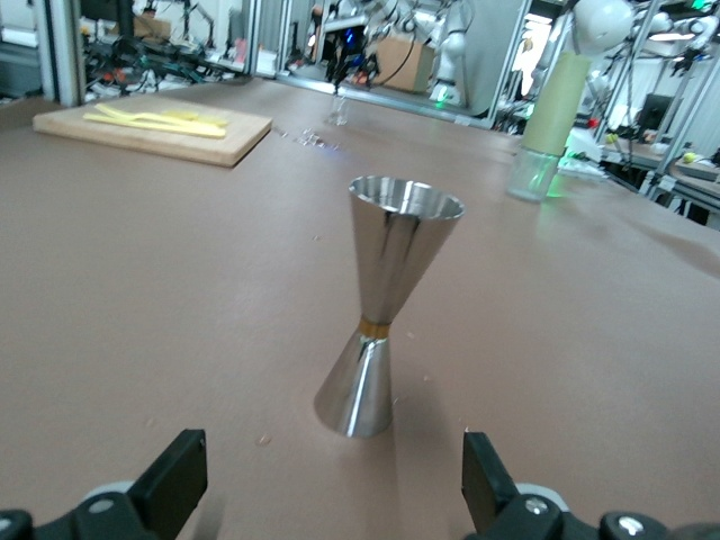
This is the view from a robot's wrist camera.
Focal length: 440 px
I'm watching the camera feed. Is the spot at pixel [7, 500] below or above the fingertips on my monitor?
below
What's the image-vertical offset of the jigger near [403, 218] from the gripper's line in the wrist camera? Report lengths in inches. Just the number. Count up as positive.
3
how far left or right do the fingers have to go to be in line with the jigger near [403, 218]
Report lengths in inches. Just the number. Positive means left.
-1
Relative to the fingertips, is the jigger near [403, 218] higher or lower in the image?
higher
